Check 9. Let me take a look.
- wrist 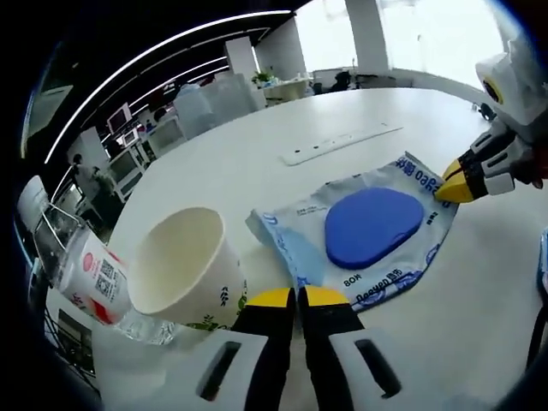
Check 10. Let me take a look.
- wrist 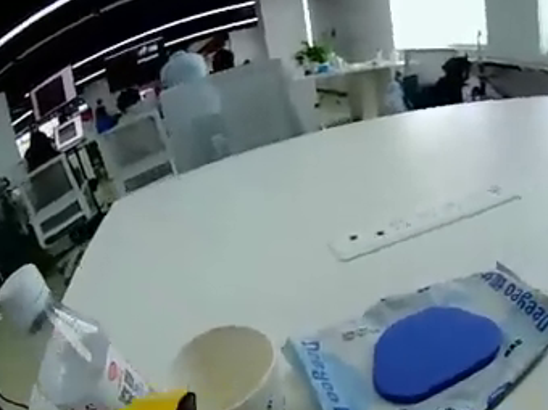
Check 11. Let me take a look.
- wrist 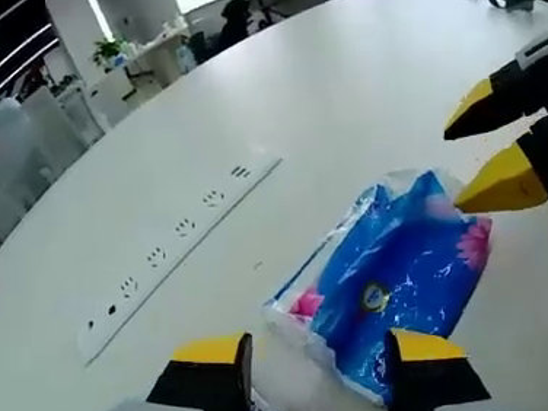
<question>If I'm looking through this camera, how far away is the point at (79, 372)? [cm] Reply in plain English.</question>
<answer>I'd estimate 22.1 cm.</answer>
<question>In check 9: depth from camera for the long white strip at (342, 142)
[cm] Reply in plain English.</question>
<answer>30.7 cm, roughly.</answer>
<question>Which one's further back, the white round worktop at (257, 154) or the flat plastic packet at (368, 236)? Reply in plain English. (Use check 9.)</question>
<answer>The white round worktop.</answer>
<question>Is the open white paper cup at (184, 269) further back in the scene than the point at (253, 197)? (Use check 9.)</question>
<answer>No.</answer>
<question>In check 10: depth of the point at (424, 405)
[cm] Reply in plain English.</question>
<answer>Around 18.8 cm.</answer>
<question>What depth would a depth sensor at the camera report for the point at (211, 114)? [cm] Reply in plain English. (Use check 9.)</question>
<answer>84.6 cm, roughly.</answer>
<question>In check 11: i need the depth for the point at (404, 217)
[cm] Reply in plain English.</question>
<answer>I'd say 18.1 cm.</answer>
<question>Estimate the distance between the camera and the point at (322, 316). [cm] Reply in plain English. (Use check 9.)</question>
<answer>About 7.2 cm.</answer>
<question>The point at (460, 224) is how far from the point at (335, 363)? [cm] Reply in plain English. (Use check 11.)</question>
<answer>I get 11.7 cm.</answer>
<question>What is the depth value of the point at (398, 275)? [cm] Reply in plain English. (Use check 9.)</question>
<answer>Depth: 11.6 cm.</answer>
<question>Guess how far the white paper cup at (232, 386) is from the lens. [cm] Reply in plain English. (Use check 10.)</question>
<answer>Looks like 21.1 cm.</answer>
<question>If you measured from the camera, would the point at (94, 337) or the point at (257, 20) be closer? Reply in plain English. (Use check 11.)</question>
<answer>The point at (94, 337), it seems.</answer>
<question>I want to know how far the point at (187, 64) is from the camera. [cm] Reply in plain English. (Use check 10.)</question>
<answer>Somewhere near 240.1 cm.</answer>
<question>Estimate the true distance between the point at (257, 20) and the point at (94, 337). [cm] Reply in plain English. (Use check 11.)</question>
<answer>My estimate is 275.9 cm.</answer>
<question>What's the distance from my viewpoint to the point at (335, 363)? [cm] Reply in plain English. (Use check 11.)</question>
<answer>The point at (335, 363) sits about 14.7 cm away.</answer>
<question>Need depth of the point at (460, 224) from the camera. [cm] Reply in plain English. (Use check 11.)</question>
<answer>It's about 17.5 cm away.</answer>
